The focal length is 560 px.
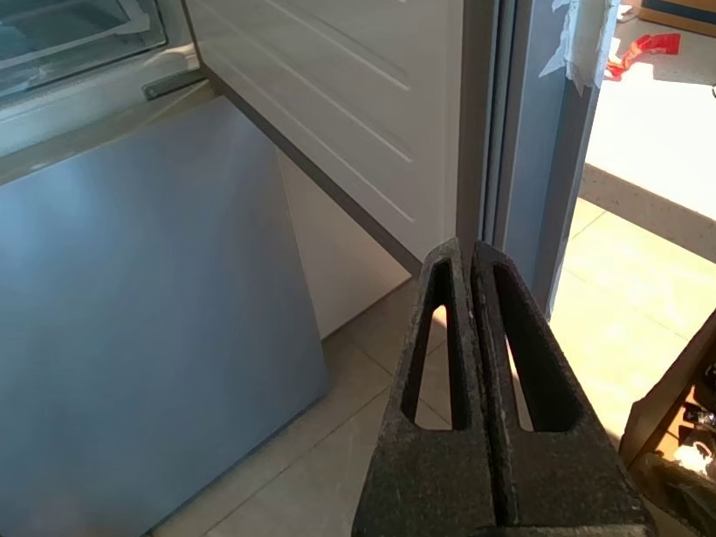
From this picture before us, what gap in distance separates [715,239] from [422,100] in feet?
0.97

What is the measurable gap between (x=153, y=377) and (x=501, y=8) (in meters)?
0.86

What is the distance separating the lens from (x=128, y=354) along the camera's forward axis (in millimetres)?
911

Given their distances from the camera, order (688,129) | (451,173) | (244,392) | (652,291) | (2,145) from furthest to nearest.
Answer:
(652,291), (244,392), (2,145), (688,129), (451,173)

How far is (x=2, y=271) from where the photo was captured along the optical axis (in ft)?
2.40

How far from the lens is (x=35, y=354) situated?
2.656 ft

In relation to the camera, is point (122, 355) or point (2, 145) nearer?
point (2, 145)

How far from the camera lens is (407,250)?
0.47 m

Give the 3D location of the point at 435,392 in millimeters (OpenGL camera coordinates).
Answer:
(185, -295, -1318)

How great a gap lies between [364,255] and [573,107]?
99.1 centimetres

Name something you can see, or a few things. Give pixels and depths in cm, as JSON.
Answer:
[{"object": "red snack packet", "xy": [641, 48], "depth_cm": 65.5}, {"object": "counter", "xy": [690, 162], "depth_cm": 50.2}]

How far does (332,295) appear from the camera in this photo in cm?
131.0

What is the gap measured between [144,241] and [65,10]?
0.30 m

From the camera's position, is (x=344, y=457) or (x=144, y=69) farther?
(x=344, y=457)

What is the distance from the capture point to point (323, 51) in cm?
45.7

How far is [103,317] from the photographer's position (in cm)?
85.1

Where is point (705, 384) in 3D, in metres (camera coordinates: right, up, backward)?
(0.772, -0.258, -1.159)

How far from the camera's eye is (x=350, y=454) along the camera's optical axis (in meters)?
1.24
